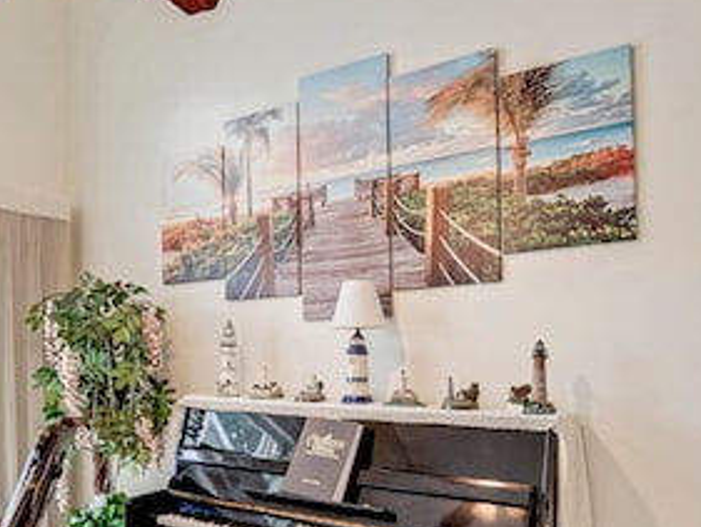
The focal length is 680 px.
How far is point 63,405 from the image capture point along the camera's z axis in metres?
3.15

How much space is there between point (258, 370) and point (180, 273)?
0.70 meters

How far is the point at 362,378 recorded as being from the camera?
262 centimetres

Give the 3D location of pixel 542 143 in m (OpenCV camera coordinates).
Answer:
(0.64, -0.39, 2.57)

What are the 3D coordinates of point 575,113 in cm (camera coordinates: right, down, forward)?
(74, -48, 254)

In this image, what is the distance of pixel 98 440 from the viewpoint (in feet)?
9.99

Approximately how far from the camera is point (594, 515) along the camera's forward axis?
7.76 ft

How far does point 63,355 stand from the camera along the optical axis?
10.2 ft

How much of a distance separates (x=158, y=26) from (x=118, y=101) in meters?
0.45

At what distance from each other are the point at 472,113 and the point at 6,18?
2.64 meters

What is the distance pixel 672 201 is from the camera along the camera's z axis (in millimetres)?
2386

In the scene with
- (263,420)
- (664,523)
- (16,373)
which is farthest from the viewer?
(16,373)

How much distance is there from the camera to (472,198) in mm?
2679

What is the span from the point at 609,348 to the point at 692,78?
87 centimetres

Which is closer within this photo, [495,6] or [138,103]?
[495,6]

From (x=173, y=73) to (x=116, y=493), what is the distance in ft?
7.18

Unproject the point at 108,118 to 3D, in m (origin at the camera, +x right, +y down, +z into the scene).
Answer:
(-1.38, -0.80, 3.80)

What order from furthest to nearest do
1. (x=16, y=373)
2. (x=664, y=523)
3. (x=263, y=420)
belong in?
(x=16, y=373) > (x=263, y=420) > (x=664, y=523)

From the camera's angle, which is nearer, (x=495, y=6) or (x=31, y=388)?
(x=495, y=6)

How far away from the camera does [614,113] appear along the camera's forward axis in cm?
249

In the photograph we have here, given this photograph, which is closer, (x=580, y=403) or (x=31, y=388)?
(x=580, y=403)

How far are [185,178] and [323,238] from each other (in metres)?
0.90

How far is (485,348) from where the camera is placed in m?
2.60
